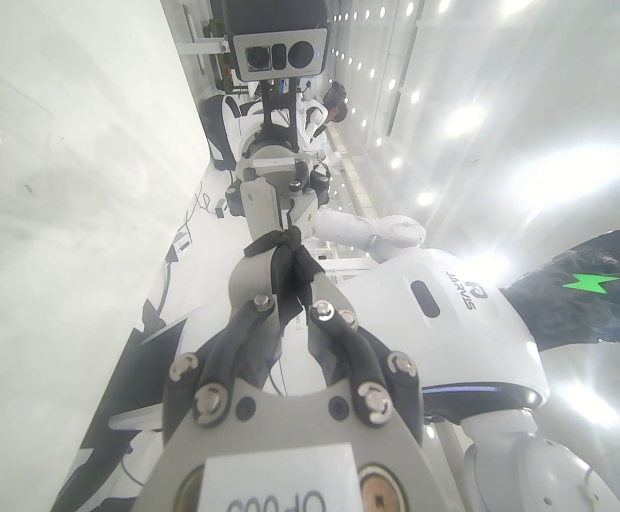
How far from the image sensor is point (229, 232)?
2682 millimetres

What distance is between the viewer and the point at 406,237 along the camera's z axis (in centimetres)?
53.5

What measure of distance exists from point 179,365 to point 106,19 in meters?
0.53

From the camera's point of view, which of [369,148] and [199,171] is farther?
[369,148]

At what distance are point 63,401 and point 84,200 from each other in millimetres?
233

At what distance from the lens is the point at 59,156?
0.814ft

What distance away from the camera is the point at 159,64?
456 millimetres

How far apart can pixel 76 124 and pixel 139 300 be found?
0.833 feet

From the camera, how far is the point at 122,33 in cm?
35.7

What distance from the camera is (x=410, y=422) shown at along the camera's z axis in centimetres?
6.2

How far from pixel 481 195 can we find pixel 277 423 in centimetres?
423.2

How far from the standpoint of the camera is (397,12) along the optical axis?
429.0cm

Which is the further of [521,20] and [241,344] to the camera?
[521,20]

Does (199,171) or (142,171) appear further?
(199,171)

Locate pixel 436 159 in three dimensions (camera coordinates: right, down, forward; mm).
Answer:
(2494, -1704, 3901)

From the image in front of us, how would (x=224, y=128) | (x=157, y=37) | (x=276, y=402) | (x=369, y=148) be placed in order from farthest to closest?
1. (x=369, y=148)
2. (x=224, y=128)
3. (x=157, y=37)
4. (x=276, y=402)

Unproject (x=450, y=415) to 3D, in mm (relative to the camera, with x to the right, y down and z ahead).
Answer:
(243, 257, 345)

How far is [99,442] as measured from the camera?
0.58 metres

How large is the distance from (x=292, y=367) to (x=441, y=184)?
453.7 cm

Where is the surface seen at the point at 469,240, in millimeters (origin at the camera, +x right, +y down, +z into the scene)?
(2716, -221, 3420)

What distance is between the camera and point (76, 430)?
0.810 ft

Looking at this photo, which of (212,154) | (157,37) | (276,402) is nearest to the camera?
(276,402)

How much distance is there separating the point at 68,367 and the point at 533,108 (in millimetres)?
4198
